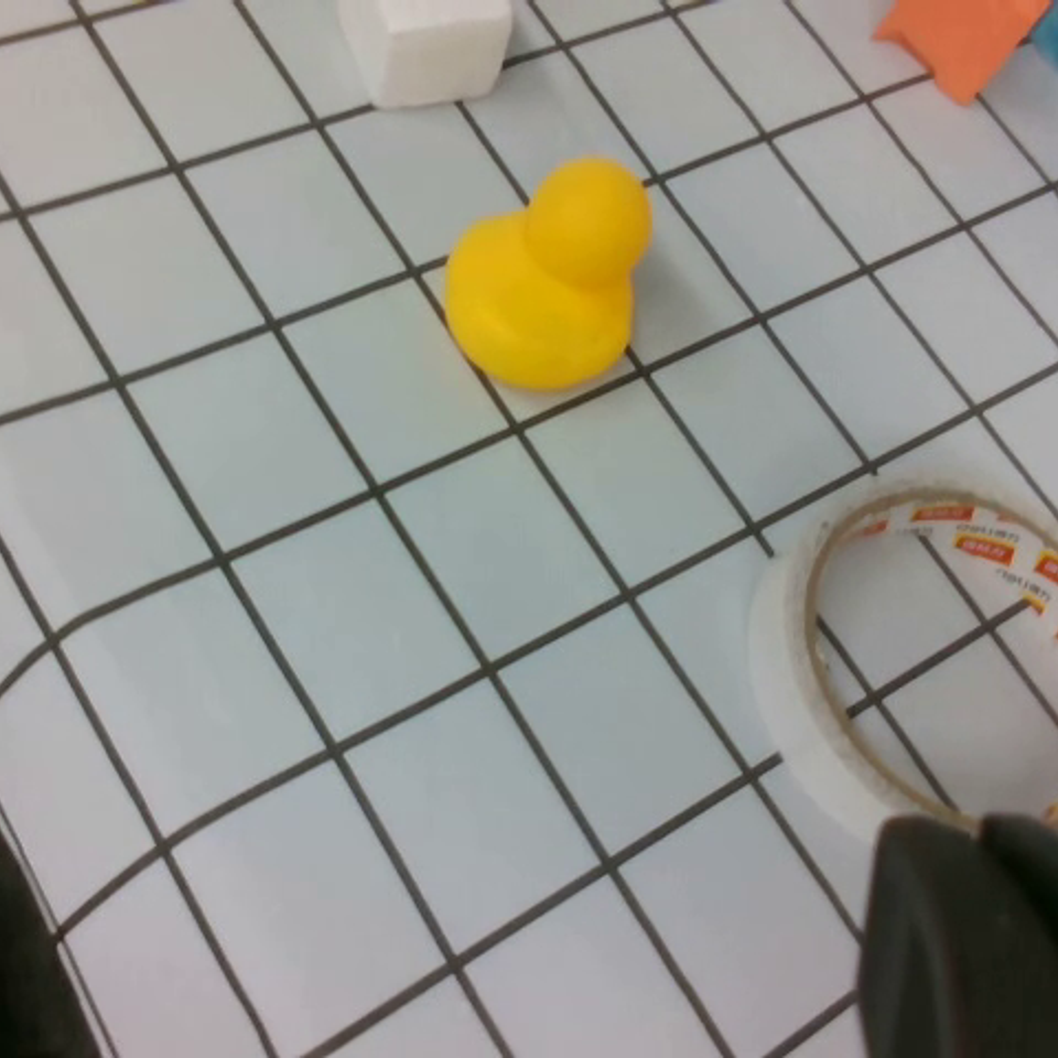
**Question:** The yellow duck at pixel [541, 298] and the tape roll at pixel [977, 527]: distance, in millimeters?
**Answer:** approx. 124 millimeters

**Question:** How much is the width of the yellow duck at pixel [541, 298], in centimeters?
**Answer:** approx. 4 centimeters

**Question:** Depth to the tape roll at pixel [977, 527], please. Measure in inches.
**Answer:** approx. 13 inches

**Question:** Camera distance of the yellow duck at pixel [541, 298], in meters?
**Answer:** approx. 0.31 meters

